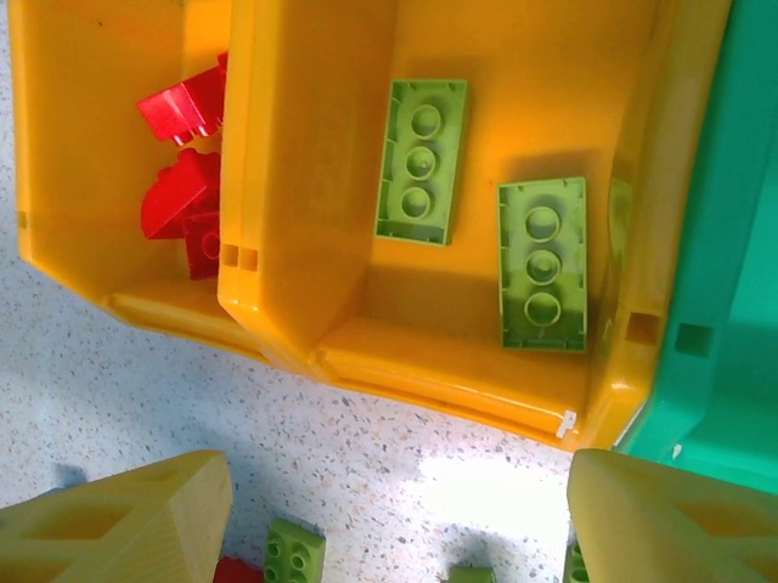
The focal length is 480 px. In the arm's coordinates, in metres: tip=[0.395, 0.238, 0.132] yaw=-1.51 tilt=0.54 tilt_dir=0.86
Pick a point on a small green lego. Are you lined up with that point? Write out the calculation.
Small green lego: at (296, 549)
Spot straight below the gripper: (487, 375)
Gap right in the picture ≈ -0.109 m
Gap up in the picture ≈ -0.114 m
Picture right, in the arm's axes = (cos(yaw), sin(yaw)) = (cos(-1.51), sin(-1.51)) = (0.061, -0.998)
Picture up, in the arm's axes = (-sin(yaw), cos(yaw)) = (0.998, 0.061)
Move = gap right × picture right + gap up × picture up = -0.109 × (0.061, -0.998) + (-0.114) × (0.998, 0.061) = (-0.120, 0.102) m
Goal = tip + move = (0.395, 0.238) + (-0.120, 0.102) = (0.275, 0.340) m
Length of the move = √((-0.120)² + 0.102²) = 0.157 m
Lined up (within 0.02 m)? 0.157 ≥ 0.02, so no
